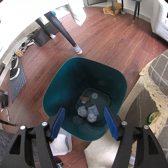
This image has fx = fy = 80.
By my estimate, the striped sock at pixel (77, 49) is 58.6 centimetres from the camera.
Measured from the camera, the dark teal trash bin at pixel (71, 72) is 31.7 centimetres away.
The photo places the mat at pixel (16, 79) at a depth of 78.1 centimetres.
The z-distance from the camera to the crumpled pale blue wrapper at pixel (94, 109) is 43.7 centimetres.
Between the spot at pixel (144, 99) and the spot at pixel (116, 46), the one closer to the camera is the spot at pixel (144, 99).
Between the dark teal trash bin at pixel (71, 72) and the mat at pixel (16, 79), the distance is 98.4 centimetres.
